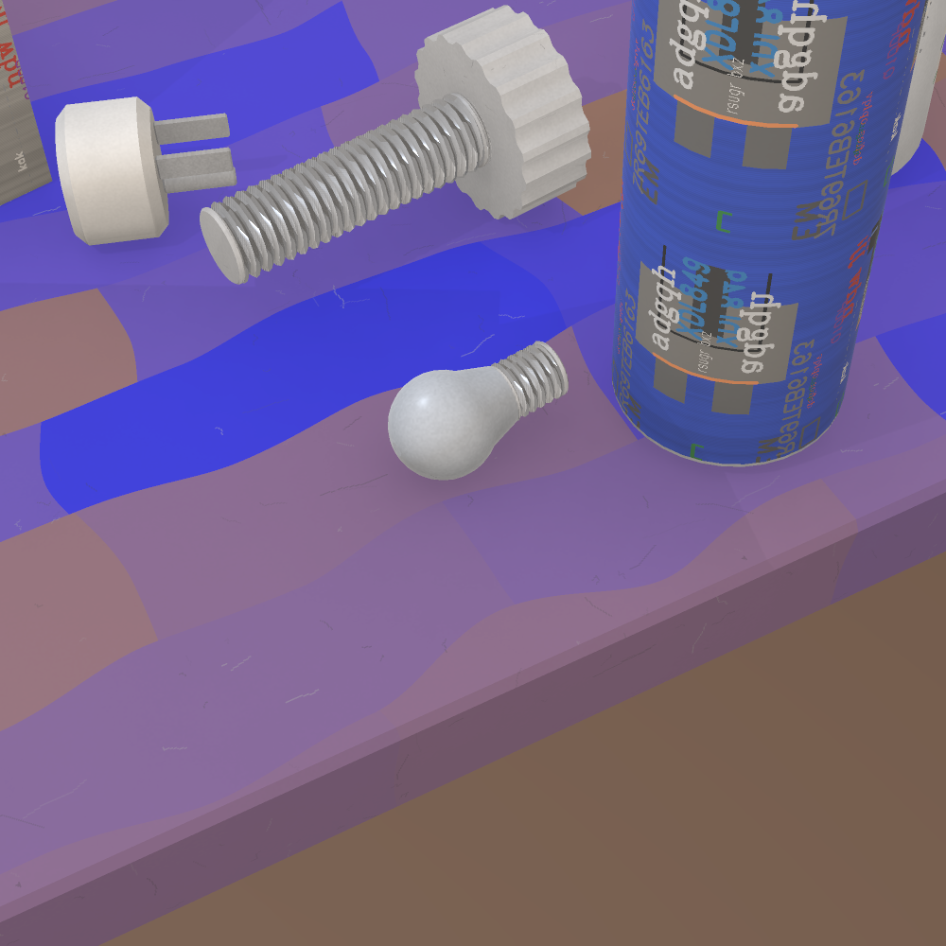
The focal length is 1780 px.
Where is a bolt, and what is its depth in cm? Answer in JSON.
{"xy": [462, 130], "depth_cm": 42.5}
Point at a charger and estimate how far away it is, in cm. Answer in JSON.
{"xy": [131, 166], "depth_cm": 42.2}
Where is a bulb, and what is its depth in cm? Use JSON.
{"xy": [470, 411], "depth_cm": 38.1}
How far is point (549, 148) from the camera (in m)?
0.419
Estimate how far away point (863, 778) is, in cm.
104.7
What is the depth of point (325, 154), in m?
0.419
